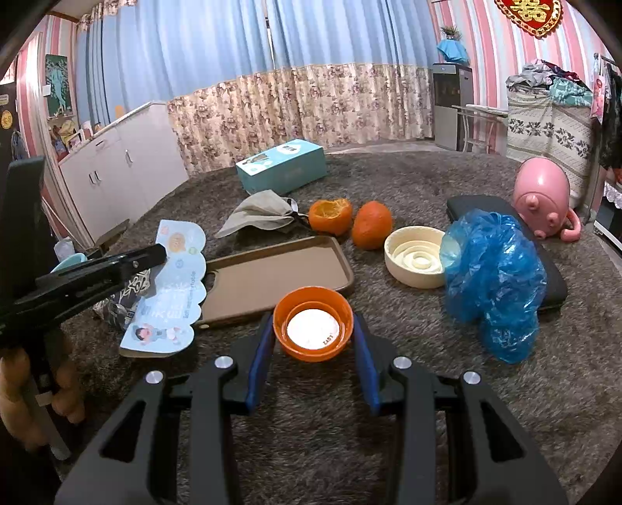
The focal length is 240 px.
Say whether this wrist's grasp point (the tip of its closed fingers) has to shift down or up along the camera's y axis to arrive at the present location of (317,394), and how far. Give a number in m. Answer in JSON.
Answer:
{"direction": "down", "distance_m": 0.037}

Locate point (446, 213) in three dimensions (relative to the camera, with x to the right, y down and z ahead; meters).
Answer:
(0.144, -0.044, 0.224)

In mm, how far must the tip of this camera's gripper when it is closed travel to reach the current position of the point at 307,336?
20

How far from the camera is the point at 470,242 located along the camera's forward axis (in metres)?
0.110

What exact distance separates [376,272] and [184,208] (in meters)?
0.316

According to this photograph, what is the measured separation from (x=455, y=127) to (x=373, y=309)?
2713mm

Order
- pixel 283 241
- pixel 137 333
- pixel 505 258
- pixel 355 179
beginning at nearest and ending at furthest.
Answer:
pixel 505 258
pixel 137 333
pixel 283 241
pixel 355 179

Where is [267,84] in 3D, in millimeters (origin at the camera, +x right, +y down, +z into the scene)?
(-399, -1560, 1751)

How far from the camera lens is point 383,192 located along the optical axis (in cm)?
27.4

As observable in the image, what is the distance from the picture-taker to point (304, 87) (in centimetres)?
186.3

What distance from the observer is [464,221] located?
0.407 feet

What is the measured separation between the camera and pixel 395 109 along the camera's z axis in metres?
2.177

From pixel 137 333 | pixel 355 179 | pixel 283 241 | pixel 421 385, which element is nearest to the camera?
pixel 421 385

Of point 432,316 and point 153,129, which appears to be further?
point 153,129

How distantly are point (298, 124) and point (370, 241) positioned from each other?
2268 millimetres

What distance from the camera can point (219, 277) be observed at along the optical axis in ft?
0.666

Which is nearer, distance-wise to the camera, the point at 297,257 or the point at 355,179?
the point at 297,257

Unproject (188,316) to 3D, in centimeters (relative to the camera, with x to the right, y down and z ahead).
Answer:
(-9.3, 4.6, 16.0)

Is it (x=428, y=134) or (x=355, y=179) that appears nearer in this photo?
(x=355, y=179)

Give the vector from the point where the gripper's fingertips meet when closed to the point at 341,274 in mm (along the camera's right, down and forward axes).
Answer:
(22, -22, 54)

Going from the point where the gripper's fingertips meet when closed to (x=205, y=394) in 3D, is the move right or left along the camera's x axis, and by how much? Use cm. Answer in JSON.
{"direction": "left", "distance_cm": 3.2}

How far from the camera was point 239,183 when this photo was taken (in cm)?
36.7

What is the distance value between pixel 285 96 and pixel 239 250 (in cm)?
220.4

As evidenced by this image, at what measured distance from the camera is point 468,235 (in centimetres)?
11.4

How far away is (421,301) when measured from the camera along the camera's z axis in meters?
0.148

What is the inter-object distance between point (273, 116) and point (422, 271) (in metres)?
2.266

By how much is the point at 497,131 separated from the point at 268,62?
2.286 metres
